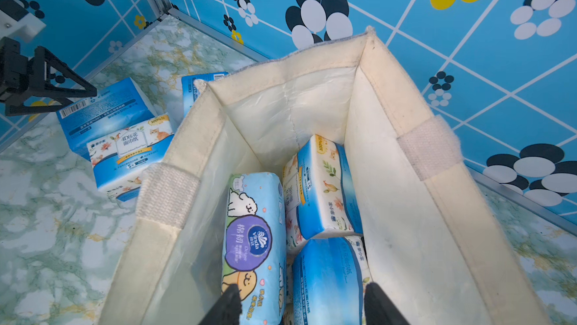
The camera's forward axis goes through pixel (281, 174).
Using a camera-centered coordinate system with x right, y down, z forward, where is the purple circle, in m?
(-0.040, 0.049, 0.181)
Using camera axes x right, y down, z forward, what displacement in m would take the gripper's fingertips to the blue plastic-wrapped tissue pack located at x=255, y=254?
(-0.034, 0.012, 0.081)
